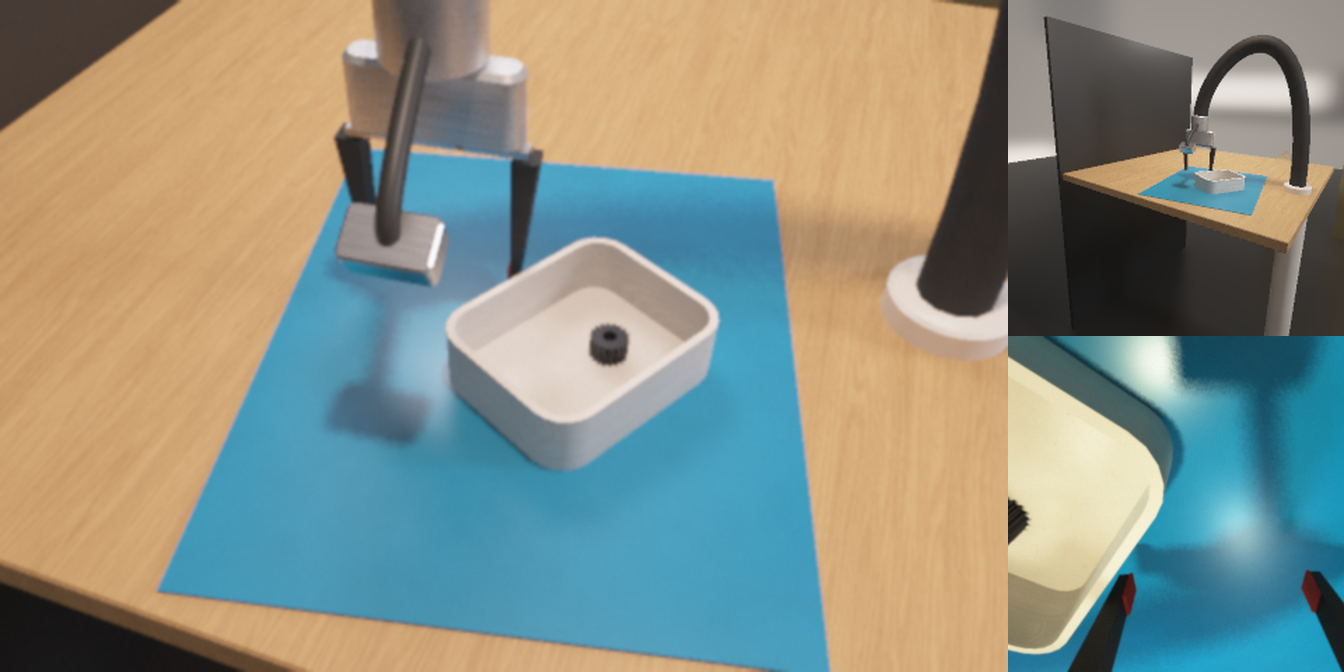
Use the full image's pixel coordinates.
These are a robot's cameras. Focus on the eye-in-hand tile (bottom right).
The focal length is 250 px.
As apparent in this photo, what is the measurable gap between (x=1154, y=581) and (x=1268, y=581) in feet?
0.270

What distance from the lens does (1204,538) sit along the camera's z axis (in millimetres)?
159

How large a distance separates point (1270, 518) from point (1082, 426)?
116mm

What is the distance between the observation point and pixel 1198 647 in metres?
0.220

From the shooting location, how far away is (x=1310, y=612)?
0.622 feet

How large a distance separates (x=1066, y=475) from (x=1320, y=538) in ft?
0.514

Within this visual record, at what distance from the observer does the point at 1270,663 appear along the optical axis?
229 millimetres

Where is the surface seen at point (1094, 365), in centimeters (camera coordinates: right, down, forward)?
(-3.6, -6.2, 11.5)

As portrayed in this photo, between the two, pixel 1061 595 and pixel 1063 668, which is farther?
pixel 1063 668

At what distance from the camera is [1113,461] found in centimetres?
13.4

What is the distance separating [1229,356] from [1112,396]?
5.4cm

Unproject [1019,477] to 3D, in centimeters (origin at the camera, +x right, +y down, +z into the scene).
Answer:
(-8.3, -1.4, 14.2)

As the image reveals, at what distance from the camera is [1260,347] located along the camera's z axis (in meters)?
0.105

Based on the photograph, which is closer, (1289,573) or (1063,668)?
(1289,573)

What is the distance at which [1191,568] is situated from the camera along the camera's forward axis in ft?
0.568

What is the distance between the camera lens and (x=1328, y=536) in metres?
0.152
